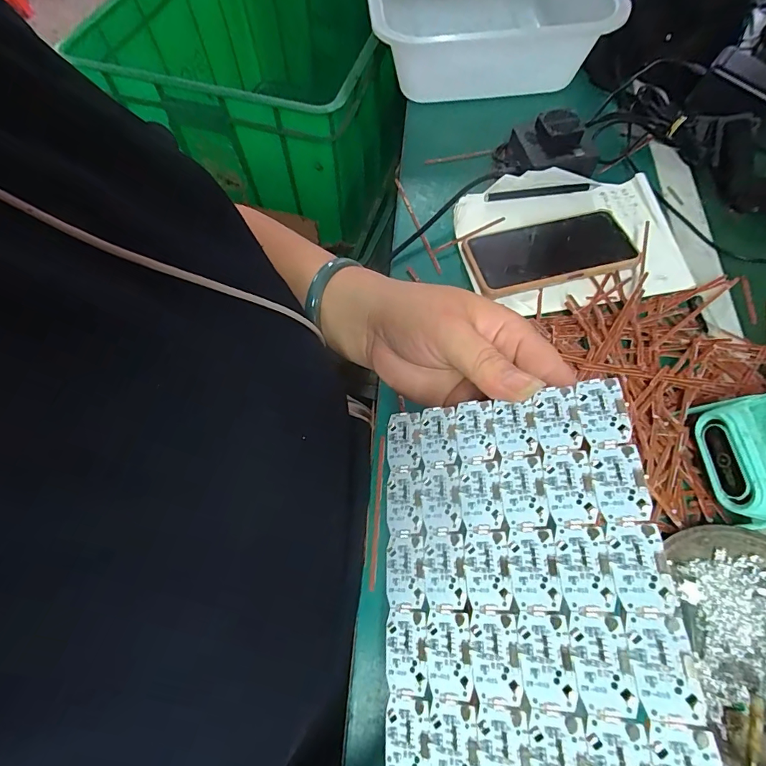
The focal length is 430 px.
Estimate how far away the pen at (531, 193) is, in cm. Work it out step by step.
Edge pixels: (485, 197), (590, 186)
Actual span across the line of sight ≈ 11.5 cm
Span in pixels = √((590 - 485)² + (197 - 186)²) = 106 px
Distance = focal length · actual span / span in pixels = 430 · 11.5 / 106 = 46.7 cm
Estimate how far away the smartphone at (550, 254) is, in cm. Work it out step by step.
Edge pixels: (472, 270), (627, 235)
Actual span across the line of sight ≈ 15.7 cm
Span in pixels = √((627 - 472)² + (270 - 235)²) = 159 px
Distance = focal length · actual span / span in pixels = 430 · 15.7 / 159 = 42.5 cm
